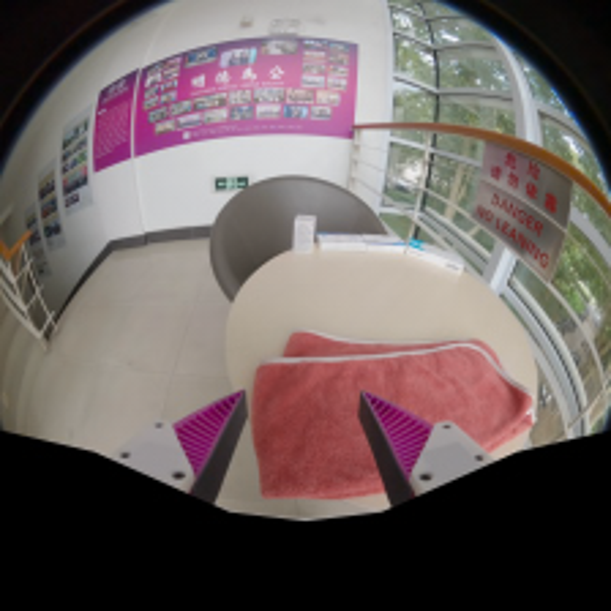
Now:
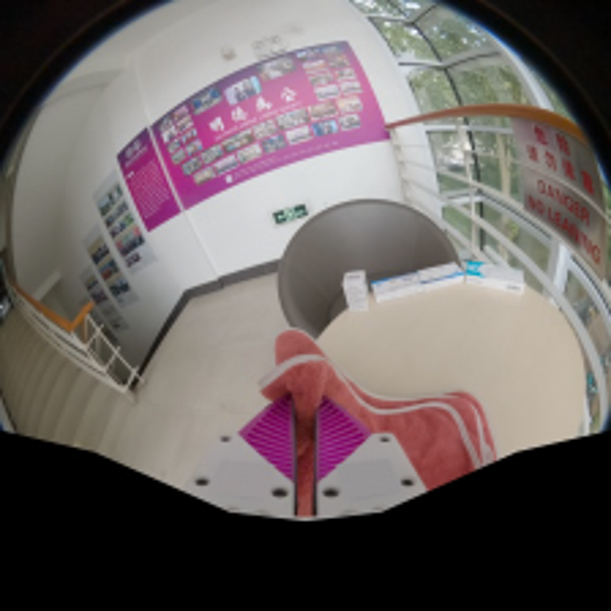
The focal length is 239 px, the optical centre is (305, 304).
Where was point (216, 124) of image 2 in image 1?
[198, 80]
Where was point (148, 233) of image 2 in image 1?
[94, 174]
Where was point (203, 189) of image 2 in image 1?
[158, 140]
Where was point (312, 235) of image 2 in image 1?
[255, 197]
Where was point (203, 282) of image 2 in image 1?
[128, 235]
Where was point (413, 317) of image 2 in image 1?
[355, 267]
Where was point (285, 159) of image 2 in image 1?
[245, 130]
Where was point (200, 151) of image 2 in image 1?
[172, 102]
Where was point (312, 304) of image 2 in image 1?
[240, 261]
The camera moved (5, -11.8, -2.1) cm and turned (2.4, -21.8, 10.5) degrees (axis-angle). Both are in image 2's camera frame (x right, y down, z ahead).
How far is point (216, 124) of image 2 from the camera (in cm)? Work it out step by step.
Match in image 1: (198, 80)
Lens distortion: too large to triangulate
Depth by eye ≈ 164.2 cm
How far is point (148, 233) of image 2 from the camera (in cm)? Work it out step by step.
Match in image 1: (94, 174)
Lens distortion: too large to triangulate
Depth by eye ≈ 239.4 cm
